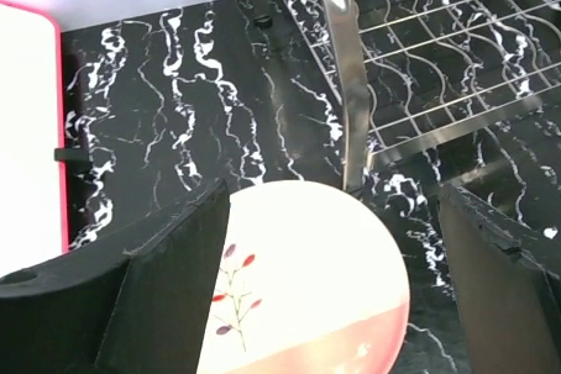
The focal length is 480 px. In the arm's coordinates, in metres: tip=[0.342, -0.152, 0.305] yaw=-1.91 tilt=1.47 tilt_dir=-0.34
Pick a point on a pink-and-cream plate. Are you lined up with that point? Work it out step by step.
Pink-and-cream plate: pixel (302, 317)
Where the gripper would land, going straight down: (329, 364)
Error right in the picture ≈ -0.023 m
Error up in the picture ≈ 0.036 m
Picture right, in the arm's axes = (cos(yaw), sin(yaw)) = (cos(-1.91), sin(-1.91)) = (-0.333, -0.943)
Picture up, in the arm's axes = (-sin(yaw), cos(yaw)) = (0.943, -0.333)
Move = error right × picture right + error up × picture up = -0.023 × (-0.333, -0.943) + 0.036 × (0.943, -0.333) = (0.042, 0.010) m
New position = tip + move = (0.342, -0.152) + (0.042, 0.010) = (0.384, -0.142) m
Length of the move = √(0.042² + 0.010²) = 0.043 m
Lined up (within 0.02 m)? 0.043 ≥ 0.02, so no
